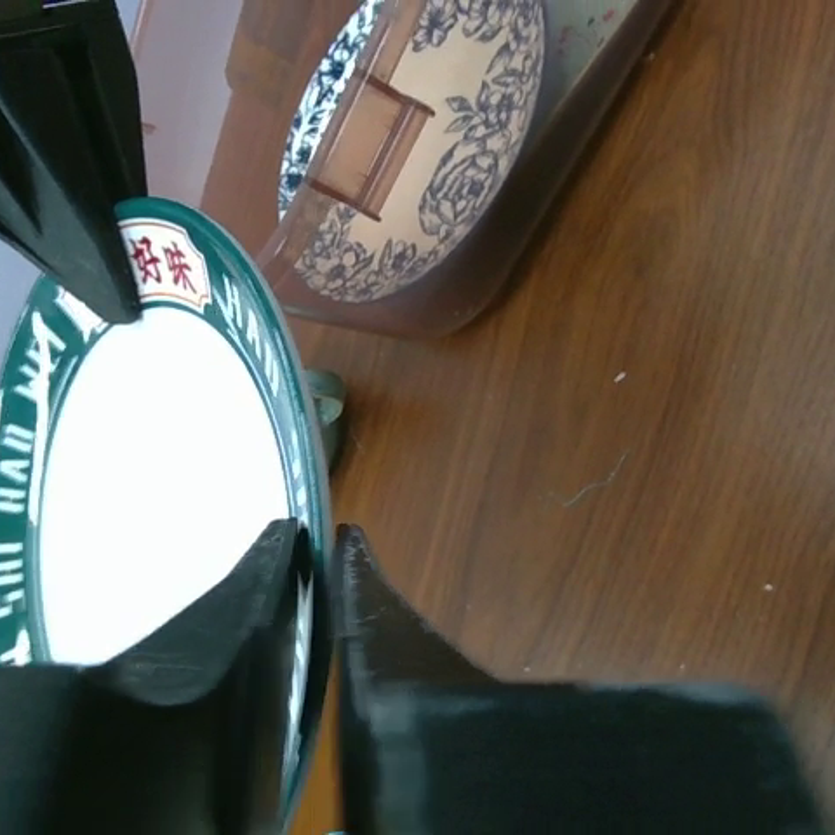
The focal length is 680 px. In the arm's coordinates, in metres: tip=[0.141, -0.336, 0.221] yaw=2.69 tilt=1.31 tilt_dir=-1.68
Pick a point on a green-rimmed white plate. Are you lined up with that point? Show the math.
Green-rimmed white plate: pixel (155, 439)
Going straight down, the gripper lands at: (727, 577)
Gap right in the image ≈ -0.084 m
Gap up in the image ≈ 0.039 m
Image right, in the arm's axes = (cos(yaw), sin(yaw)) = (cos(2.69), sin(2.69)) = (-0.900, 0.436)
Image up, in the arm's axes = (-sin(yaw), cos(yaw)) = (-0.436, -0.900)
Move = gap right × image right + gap up × image up = -0.084 × (-0.900, 0.436) + 0.039 × (-0.436, -0.900) = (0.059, -0.072) m
Goal = tip + move = (0.141, -0.336) + (0.059, -0.072) = (0.200, -0.408) m
Distance to move = √(0.059² + (-0.072)²) = 0.093 m
Lined up (within 0.02 m)? 0.093 ≥ 0.02, so no
